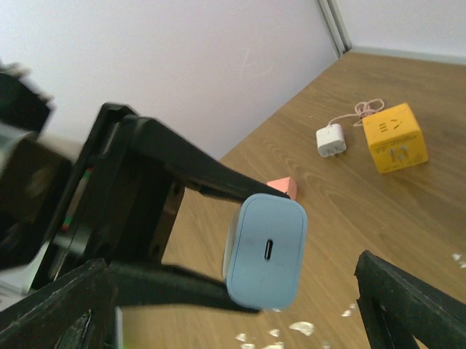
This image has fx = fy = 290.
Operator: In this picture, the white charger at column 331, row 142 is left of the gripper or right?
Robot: Right.
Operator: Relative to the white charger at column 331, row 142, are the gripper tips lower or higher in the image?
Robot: Lower.
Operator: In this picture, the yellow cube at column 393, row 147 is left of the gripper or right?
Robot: Right.
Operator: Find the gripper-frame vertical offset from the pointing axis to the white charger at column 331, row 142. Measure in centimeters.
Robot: Down 8.0 centimetres.
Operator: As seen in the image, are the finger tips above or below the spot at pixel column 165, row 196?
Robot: Below.
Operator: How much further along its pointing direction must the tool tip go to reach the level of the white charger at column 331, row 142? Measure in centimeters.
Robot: 35.8 centimetres.
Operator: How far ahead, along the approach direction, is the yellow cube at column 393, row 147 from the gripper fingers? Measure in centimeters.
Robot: 26.4 centimetres.
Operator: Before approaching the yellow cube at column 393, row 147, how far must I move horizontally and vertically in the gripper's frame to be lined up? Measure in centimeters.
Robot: Right 20.1 centimetres and down 5.5 centimetres.
